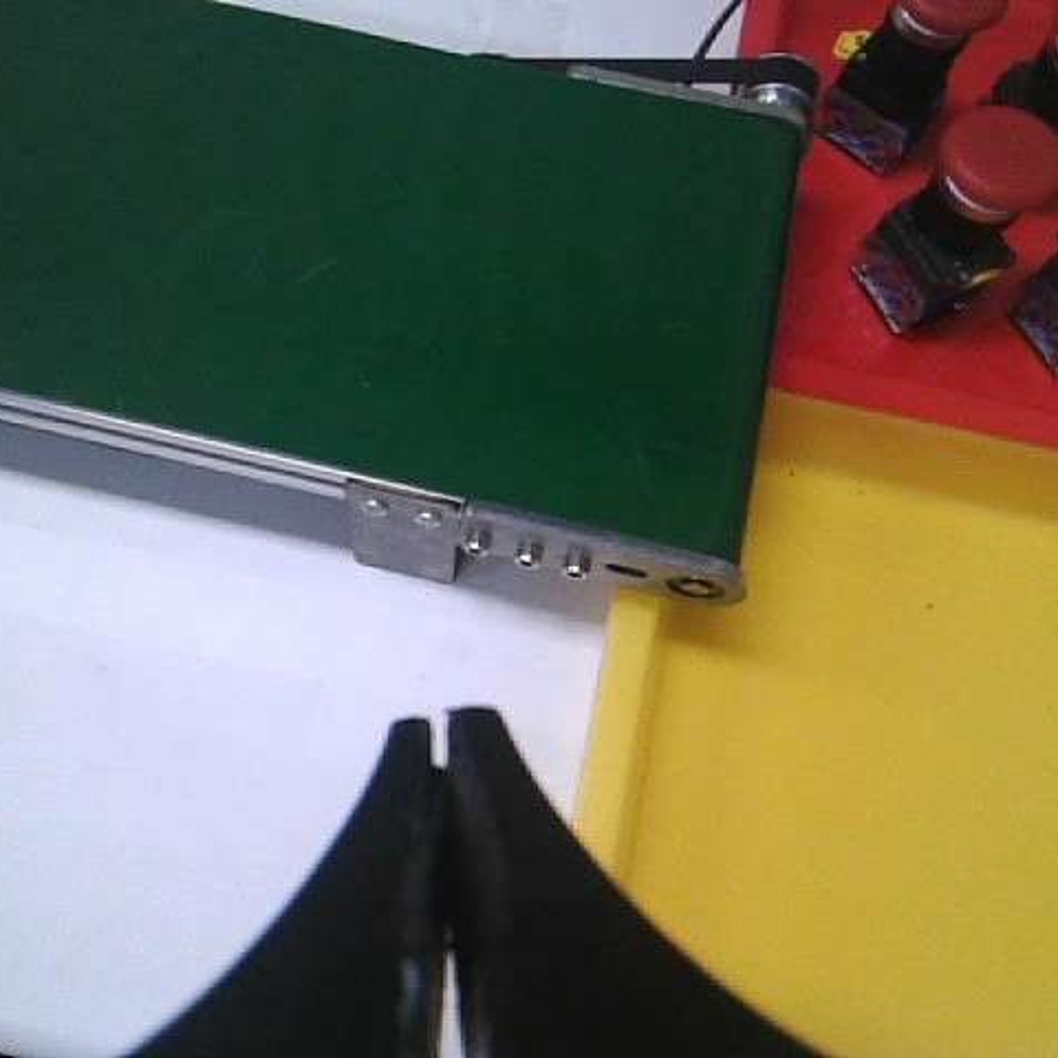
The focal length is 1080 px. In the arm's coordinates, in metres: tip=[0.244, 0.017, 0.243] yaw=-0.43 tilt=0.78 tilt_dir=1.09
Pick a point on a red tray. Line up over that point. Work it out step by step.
Red tray: at (964, 369)
Going straight down, the gripper lands at: (428, 924)
Offset right in the picture ≈ 0.194 m
Offset up in the picture ≈ 0.180 m
Picture right, in the arm's axes = (cos(yaw), sin(yaw)) = (cos(-0.43), sin(-0.43)) = (0.909, -0.417)
Picture up, in the arm's axes = (-sin(yaw), cos(yaw)) = (0.417, 0.909)
Move = offset right × picture right + offset up × picture up = 0.194 × (0.909, -0.417) + 0.180 × (0.417, 0.909) = (0.251, 0.083) m
New position = tip + move = (0.244, 0.017) + (0.251, 0.083) = (0.495, 0.100) m
Length of the move = √(0.251² + 0.083²) = 0.264 m
Lined up to begin with (within 0.02 m)? 0.264 ≥ 0.02, so no
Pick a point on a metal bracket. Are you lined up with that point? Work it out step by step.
Metal bracket: at (402, 527)
Going straight down, the gripper lands at: (428, 924)
Offset right in the picture ≈ -0.007 m
Offset up in the picture ≈ 0.104 m
Picture right, in the arm's axes = (cos(yaw), sin(yaw)) = (cos(-0.43), sin(-0.43)) = (0.909, -0.417)
Picture up, in the arm's axes = (-sin(yaw), cos(yaw)) = (0.417, 0.909)
Move = offset right × picture right + offset up × picture up = -0.007 × (0.909, -0.417) + 0.104 × (0.417, 0.909) = (0.037, 0.097) m
New position = tip + move = (0.244, 0.017) + (0.037, 0.097) = (0.281, 0.114) m
Length of the move = √(0.037² + 0.097²) = 0.104 m
Lined up (within 0.02 m)? 0.104 ≥ 0.02, so no
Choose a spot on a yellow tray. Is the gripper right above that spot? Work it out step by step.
Yellow tray: at (867, 776)
Going straight down, the gripper lands at: (428, 924)
Offset right in the picture ≈ 0.137 m
Offset up in the picture ≈ 0.040 m
Picture right, in the arm's axes = (cos(yaw), sin(yaw)) = (cos(-0.43), sin(-0.43)) = (0.909, -0.417)
Picture up, in the arm's axes = (-sin(yaw), cos(yaw)) = (0.417, 0.909)
Move = offset right × picture right + offset up × picture up = 0.137 × (0.909, -0.417) + 0.040 × (0.417, 0.909) = (0.141, -0.021) m
New position = tip + move = (0.244, 0.017) + (0.141, -0.021) = (0.385, -0.004) m
Length of the move = √(0.141² + (-0.021)²) = 0.143 m
Lined up (within 0.02 m)? 0.143 ≥ 0.02, so no
